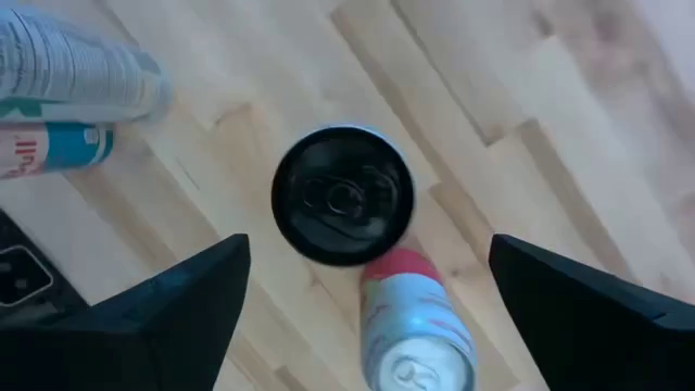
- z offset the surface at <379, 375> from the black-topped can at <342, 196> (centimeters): 5.3
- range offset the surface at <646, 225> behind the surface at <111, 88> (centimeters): 7.9
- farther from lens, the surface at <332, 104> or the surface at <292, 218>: surface at <332, 104>
